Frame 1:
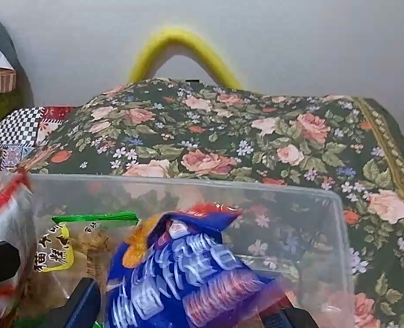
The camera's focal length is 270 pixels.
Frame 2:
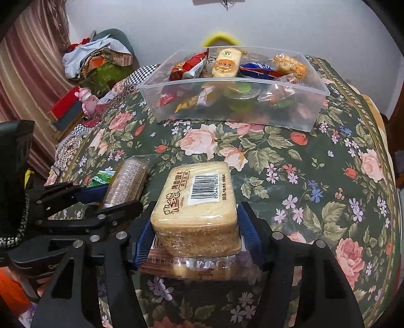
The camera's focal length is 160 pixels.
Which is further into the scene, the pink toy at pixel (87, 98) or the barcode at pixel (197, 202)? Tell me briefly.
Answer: I think the pink toy.
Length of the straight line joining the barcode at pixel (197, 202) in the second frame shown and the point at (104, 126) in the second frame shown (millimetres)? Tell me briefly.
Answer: My estimate is 323 mm.
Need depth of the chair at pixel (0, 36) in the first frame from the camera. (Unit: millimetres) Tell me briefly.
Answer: Somewhere near 1020 mm.
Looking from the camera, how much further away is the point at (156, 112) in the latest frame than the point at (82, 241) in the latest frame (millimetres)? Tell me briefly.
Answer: Roughly 172 mm.
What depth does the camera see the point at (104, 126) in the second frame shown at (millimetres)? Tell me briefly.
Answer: Somewhere near 309 mm.
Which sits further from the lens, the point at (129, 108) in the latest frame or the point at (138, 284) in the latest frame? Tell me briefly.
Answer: My answer is the point at (129, 108) in the latest frame.
